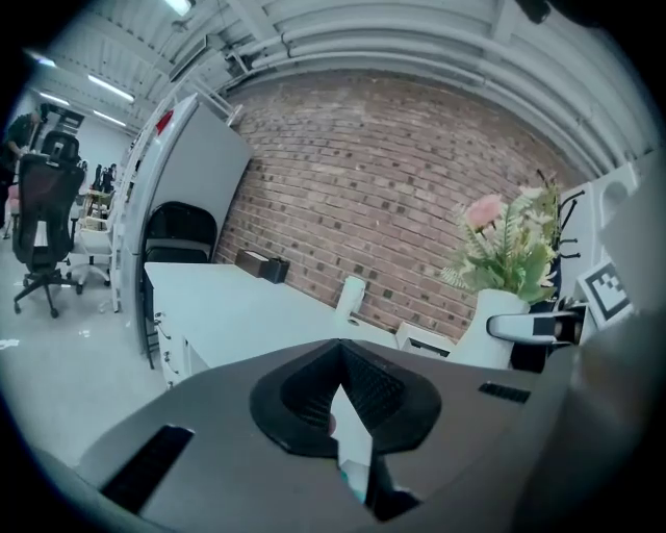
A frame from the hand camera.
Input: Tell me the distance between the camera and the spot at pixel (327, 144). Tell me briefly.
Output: It's roughly 813 millimeters from the lens.
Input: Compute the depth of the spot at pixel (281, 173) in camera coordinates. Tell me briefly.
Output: Maybe 886 millimeters.
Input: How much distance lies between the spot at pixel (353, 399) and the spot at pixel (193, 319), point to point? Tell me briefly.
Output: Roughly 447 millimeters.
